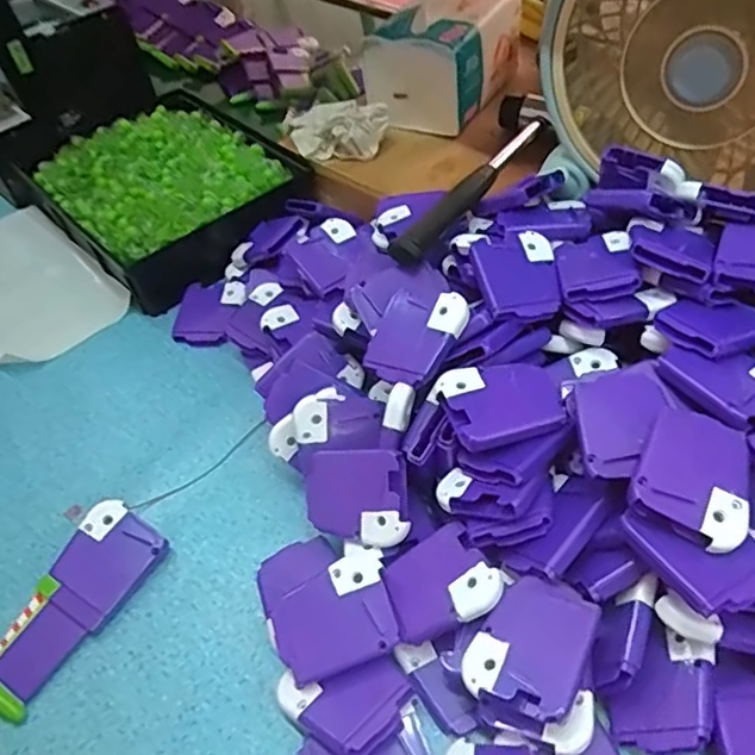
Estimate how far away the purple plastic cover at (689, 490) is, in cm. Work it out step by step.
Edges: (706, 416), (706, 551)
Actual span: about 6.4 cm
Span in pixels = 551 - 416 = 135 px
Focal length: about 670 px
Distance from the camera = focal length * actual span / span in pixels = 670 * 6.4 / 135 = 31.8 cm
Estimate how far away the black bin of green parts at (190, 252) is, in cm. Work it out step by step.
Edges: (135, 305), (306, 159)
Actual span: about 21.1 cm
Span in pixels = sqrt((306 - 135)^2 + (305 - 159)^2) = 225 px
Distance from the camera = focal length * actual span / span in pixels = 670 * 21.1 / 225 = 62.8 cm
